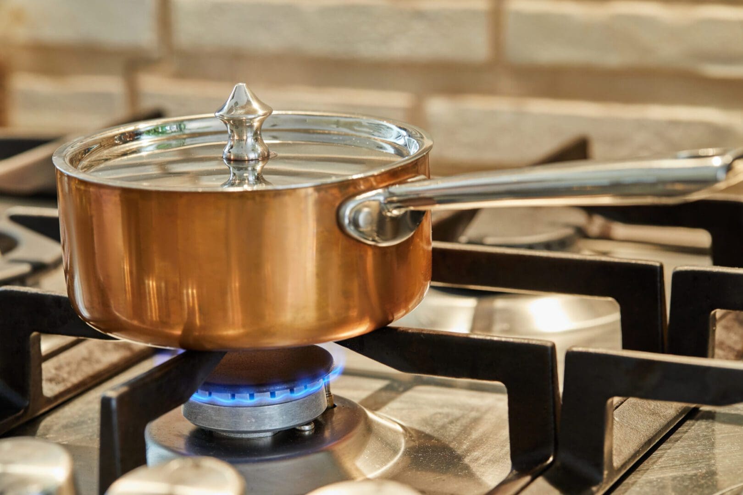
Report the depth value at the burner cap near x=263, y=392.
57.9 cm

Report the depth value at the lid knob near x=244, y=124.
59.2 cm

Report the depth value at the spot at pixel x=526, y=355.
56.5 cm

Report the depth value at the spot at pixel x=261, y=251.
52.7 cm

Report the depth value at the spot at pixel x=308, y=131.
67.0 cm

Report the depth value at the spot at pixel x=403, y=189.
53.8 cm

